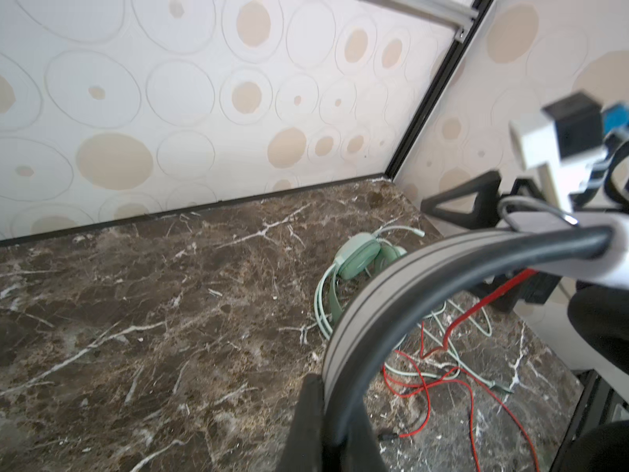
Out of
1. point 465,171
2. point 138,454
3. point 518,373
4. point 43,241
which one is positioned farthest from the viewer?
point 465,171

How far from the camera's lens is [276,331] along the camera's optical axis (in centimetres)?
45.7

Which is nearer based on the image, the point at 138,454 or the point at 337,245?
the point at 138,454

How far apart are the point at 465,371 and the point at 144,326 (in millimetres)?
565

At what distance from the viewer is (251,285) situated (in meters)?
0.499

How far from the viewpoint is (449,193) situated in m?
0.272

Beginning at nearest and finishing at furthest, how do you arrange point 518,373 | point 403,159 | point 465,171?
point 518,373, point 465,171, point 403,159

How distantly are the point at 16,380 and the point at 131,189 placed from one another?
30.1 cm

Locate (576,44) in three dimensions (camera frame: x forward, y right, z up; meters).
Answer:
(0.502, 0.530, 0.360)

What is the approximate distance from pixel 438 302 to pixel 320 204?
2.090ft

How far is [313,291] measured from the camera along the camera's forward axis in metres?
0.526

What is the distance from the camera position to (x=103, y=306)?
415 millimetres

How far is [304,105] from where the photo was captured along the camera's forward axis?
0.581 m

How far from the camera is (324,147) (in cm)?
70.2

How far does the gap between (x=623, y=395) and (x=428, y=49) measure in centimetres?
87.4

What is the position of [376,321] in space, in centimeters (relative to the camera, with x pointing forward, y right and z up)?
(6.8, 1.6, -2.1)

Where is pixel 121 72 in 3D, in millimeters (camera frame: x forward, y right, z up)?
(391, -272, 218)

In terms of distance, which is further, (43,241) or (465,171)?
(465,171)

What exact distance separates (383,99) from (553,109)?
0.571 meters

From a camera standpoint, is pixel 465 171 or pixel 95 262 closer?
pixel 95 262

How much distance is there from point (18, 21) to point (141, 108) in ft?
0.453

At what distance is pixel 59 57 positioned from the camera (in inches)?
13.79

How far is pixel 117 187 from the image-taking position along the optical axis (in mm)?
501
